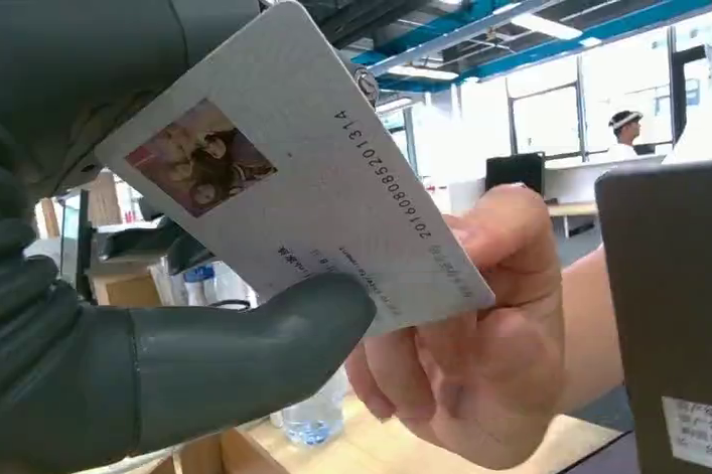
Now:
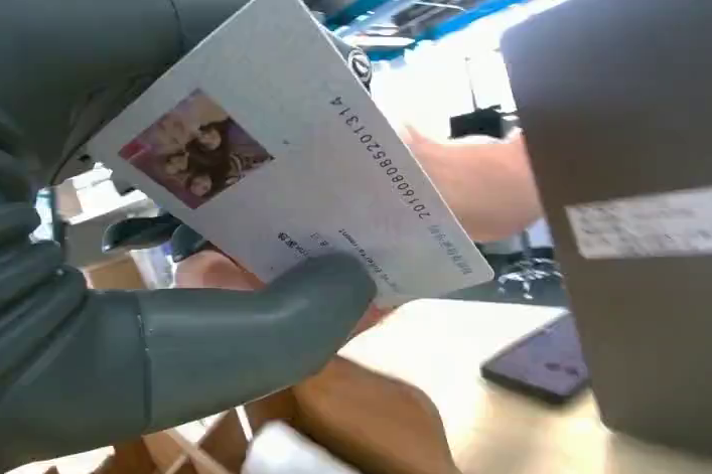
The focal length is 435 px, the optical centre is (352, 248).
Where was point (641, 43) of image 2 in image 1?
out of view
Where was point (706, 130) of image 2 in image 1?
out of view
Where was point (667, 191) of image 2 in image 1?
out of view
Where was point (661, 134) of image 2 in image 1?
out of view
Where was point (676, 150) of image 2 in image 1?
out of view
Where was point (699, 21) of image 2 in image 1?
out of view
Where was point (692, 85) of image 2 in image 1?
out of view
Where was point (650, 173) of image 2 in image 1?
out of view
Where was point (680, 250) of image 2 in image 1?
out of view
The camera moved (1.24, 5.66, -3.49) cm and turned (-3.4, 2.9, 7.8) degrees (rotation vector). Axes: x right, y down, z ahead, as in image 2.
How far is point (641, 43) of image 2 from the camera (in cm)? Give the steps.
In image 1: out of view, so can't triangulate
Depth ≈ 16.6 cm
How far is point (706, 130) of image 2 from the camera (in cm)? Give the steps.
In image 1: out of view, so can't triangulate
Depth ≈ 16.5 cm
